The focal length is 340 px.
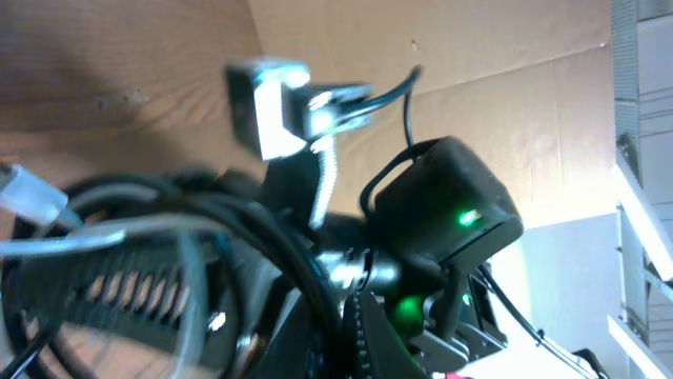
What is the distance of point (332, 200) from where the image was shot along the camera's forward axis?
0.946m

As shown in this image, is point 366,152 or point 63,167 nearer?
point 63,167

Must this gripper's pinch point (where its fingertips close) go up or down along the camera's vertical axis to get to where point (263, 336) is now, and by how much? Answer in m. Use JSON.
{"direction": "down", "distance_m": 0.028}

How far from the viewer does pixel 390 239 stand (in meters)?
0.195

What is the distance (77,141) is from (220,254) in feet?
1.024

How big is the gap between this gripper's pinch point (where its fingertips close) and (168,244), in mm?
67

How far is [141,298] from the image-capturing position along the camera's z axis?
0.398 feet

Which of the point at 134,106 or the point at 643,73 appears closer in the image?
the point at 134,106

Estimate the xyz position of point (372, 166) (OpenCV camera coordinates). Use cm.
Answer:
(8.8, -6.0, 90.1)

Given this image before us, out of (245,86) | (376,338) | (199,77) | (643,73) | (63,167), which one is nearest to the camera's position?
(376,338)

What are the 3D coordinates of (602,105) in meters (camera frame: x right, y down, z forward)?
(0.596, -0.191, 0.767)

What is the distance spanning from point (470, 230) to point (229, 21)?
0.708 metres

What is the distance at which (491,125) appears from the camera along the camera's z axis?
0.819 meters

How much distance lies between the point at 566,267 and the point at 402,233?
4.015m

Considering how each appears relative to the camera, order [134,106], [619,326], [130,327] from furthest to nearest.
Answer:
1. [619,326]
2. [134,106]
3. [130,327]

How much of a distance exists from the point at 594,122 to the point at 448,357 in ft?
2.680

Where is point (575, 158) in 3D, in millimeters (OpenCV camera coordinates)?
(567, -75, 813)

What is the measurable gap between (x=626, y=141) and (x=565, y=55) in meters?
2.968

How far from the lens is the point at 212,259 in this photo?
0.130m

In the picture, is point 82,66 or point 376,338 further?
point 82,66

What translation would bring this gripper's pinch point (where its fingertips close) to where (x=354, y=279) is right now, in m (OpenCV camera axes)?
(0.010, 0.017, 0.099)

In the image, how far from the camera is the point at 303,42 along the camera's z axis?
828 millimetres

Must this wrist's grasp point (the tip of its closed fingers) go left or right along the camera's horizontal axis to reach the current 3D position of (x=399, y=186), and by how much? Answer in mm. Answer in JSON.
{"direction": "right", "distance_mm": 35}

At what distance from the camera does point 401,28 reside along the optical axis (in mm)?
784

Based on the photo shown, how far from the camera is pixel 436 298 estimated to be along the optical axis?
20.6 centimetres

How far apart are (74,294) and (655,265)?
3695 millimetres

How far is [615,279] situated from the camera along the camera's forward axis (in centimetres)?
337.7
